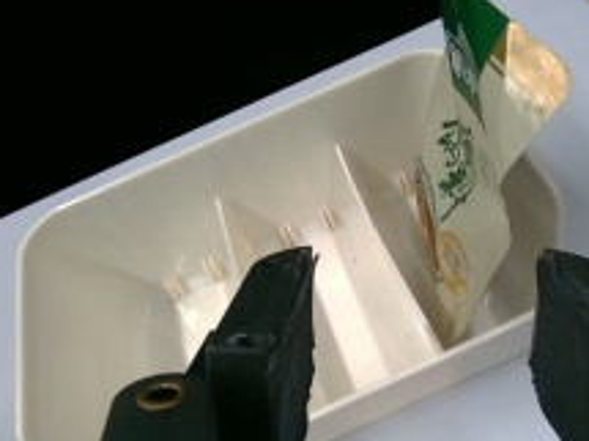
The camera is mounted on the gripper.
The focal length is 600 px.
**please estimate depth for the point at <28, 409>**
25.0 cm

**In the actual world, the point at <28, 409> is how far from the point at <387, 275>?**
18.5 cm

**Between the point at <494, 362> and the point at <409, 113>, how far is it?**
14.2 cm

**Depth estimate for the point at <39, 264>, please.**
30.8 cm

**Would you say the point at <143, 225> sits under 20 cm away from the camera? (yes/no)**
no

